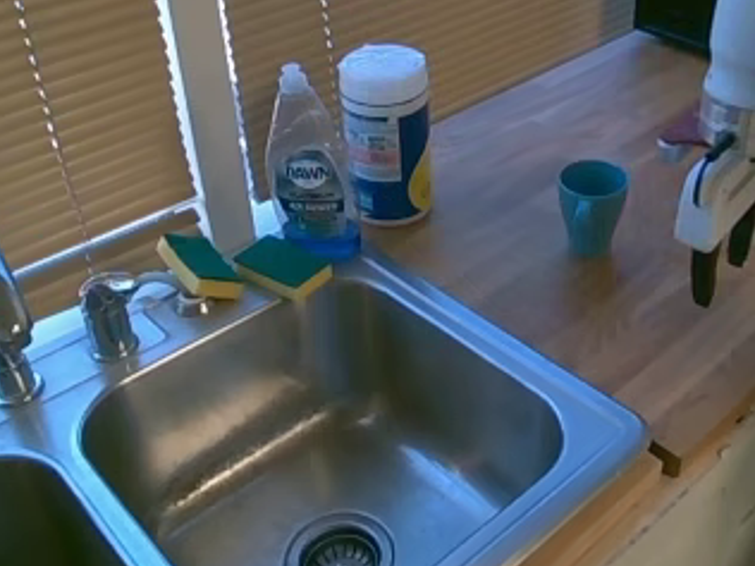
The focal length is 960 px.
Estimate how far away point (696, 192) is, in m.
0.847
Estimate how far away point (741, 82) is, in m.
0.847
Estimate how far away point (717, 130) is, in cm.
87.8
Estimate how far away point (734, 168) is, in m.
0.865
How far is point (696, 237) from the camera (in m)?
0.870
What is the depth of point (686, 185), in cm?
86.1
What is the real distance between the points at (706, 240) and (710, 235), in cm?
0.6
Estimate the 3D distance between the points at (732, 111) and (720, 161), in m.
0.046
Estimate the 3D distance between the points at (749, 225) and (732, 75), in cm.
21.3
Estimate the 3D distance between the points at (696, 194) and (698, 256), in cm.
10.5
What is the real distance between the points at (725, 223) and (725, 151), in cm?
6.9
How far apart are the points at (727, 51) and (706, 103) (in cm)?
6.3
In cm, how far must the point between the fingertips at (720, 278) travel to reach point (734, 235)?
5.0
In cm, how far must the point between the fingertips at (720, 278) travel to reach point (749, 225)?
6.2
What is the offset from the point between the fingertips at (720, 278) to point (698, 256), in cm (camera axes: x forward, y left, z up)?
-6.7, 3.9, 2.9
